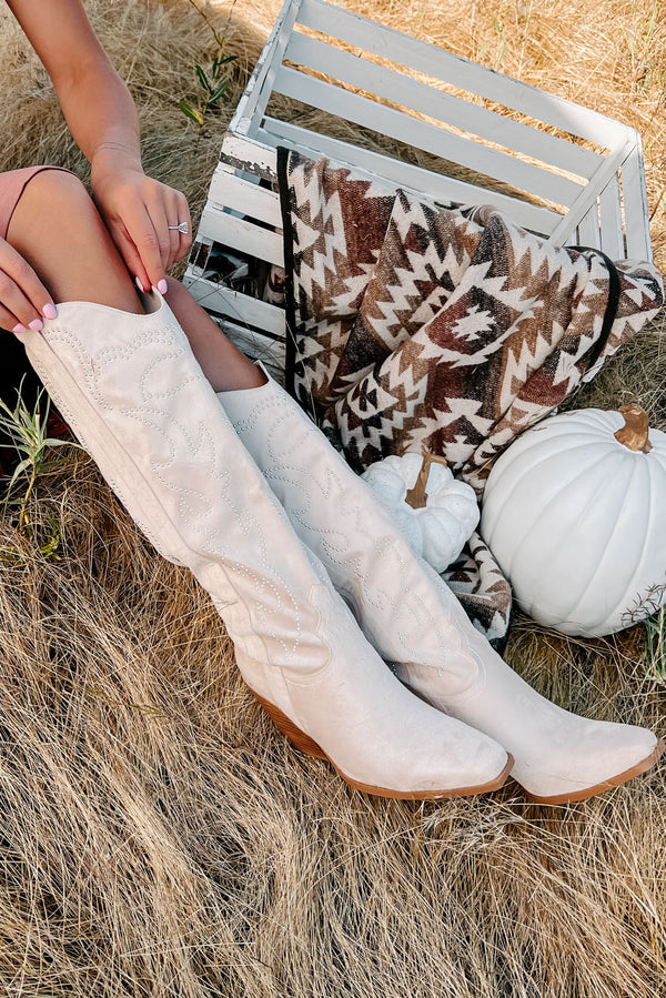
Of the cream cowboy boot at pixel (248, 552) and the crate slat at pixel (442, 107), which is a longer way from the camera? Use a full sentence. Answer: From the camera's viewpoint, the farther of the cream cowboy boot at pixel (248, 552) and the crate slat at pixel (442, 107) is the crate slat.
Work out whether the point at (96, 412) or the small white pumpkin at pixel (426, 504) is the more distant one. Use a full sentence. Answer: Checking the point at (96, 412) against the small white pumpkin at pixel (426, 504), the farther from the camera turns out to be the small white pumpkin at pixel (426, 504).
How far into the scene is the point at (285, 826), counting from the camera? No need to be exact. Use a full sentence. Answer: From the lens, the point at (285, 826) is about 0.82 meters away.
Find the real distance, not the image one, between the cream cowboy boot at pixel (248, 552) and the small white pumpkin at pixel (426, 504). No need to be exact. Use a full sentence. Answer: The 3D distance between the cream cowboy boot at pixel (248, 552) and the small white pumpkin at pixel (426, 504) comes to 0.21 meters.
